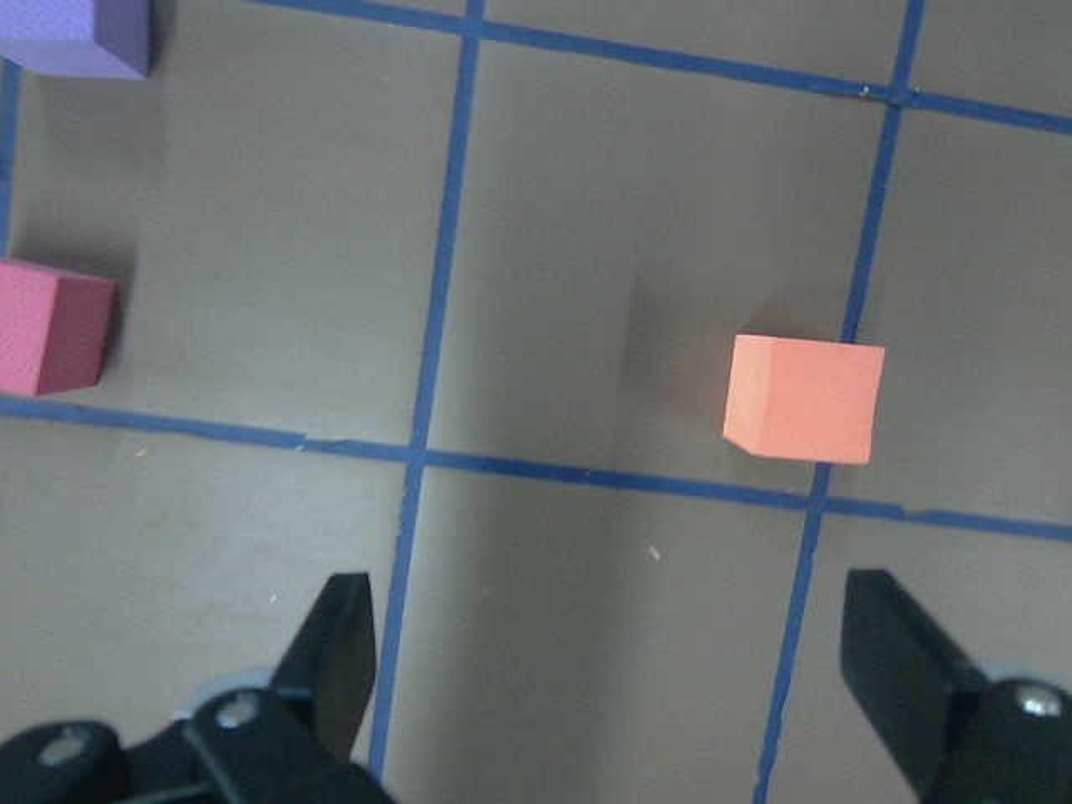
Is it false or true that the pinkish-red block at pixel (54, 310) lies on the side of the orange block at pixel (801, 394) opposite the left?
false
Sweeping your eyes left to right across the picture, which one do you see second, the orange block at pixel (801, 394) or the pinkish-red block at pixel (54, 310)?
the orange block
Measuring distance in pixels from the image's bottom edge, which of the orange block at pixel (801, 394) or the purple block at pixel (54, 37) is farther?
the purple block
